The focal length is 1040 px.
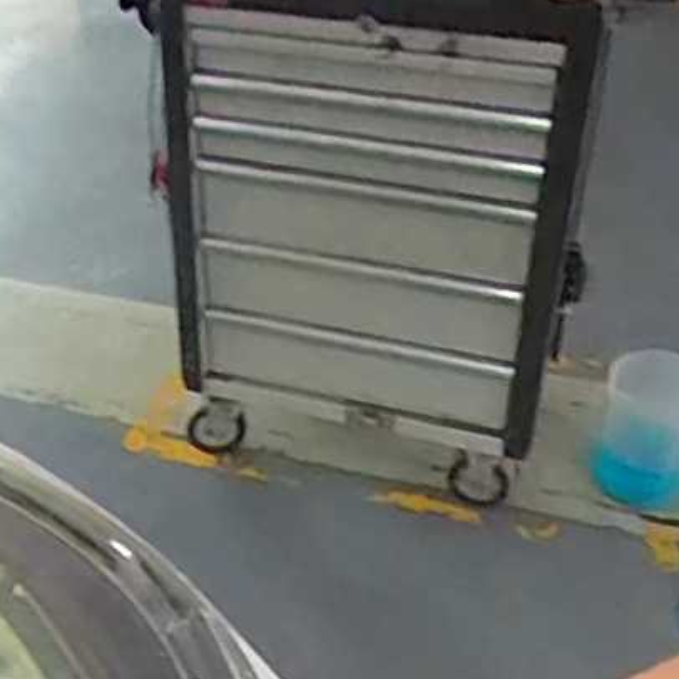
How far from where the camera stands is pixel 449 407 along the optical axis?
1.881 m

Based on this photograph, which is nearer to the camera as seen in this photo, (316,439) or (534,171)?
(534,171)

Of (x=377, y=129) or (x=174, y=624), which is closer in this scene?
(x=174, y=624)

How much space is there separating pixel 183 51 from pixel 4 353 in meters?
0.915

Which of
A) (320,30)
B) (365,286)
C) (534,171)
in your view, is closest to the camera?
(320,30)

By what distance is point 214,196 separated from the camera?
1.683 m

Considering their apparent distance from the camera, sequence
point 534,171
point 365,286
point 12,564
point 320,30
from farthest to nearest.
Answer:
point 365,286, point 534,171, point 320,30, point 12,564

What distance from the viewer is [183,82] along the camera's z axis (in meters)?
1.559

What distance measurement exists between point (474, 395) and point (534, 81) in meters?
0.630

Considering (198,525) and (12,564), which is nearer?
(12,564)

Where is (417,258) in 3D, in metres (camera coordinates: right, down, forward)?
(0.127, -0.132, 1.710)

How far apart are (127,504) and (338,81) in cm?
98.3

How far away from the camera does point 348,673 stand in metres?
1.663

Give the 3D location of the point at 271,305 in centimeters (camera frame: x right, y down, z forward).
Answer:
(-12.0, -6.1, 184.3)

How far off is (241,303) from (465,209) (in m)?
0.443

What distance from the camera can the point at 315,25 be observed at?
55.53 inches

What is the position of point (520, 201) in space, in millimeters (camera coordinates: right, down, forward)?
(276, -210, 1604)

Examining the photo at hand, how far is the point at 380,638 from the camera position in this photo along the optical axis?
1.674 m

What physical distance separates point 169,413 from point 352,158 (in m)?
0.791

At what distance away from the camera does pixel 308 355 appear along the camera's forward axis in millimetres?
1876

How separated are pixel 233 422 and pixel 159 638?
1472 mm

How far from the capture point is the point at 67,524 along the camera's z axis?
0.625 meters

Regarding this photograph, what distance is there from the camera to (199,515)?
203.4 centimetres
